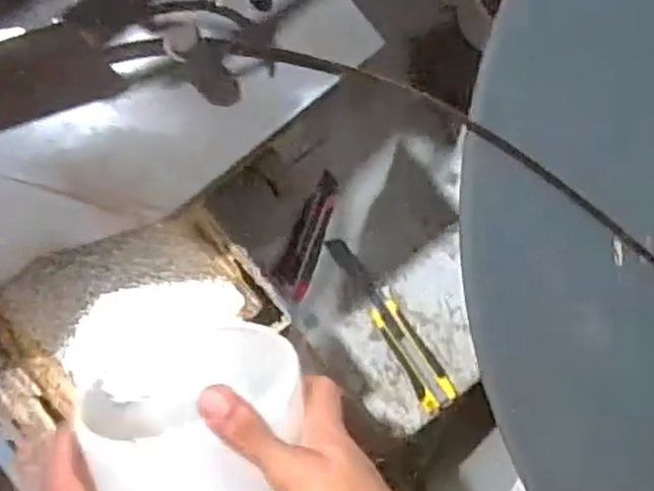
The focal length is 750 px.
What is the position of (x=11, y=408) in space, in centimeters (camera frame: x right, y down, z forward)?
(-24.3, 12.5, 57.4)

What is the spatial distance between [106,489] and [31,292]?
0.713 feet

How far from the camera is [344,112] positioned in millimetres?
811

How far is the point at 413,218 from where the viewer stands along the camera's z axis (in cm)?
83.8

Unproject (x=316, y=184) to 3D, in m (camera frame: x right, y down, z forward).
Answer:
(-0.012, -0.067, 0.818)

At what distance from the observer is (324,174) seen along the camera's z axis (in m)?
0.819

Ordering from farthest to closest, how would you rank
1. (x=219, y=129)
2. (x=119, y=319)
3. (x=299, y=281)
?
1. (x=299, y=281)
2. (x=119, y=319)
3. (x=219, y=129)

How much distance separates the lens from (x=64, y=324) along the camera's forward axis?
593 mm

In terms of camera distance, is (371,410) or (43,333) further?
(371,410)

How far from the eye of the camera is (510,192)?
0.509 metres

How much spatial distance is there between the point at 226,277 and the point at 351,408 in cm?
30.4

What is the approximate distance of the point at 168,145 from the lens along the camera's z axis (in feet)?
1.685

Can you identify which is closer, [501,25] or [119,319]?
[501,25]

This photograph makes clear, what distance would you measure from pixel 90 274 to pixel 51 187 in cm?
10.8

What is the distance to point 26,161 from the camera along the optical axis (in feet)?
1.642

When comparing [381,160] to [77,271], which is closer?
[77,271]

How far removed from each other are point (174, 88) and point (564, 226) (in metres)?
0.283

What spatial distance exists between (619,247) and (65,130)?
1.265 ft

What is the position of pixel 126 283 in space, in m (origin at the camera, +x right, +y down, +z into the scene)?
(-0.156, 0.029, 0.580)

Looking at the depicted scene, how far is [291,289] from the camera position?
2.690ft

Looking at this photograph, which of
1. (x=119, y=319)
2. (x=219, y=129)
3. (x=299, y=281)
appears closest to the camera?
(x=219, y=129)

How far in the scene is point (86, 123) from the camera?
0.506 meters

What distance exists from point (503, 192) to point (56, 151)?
30.4 cm
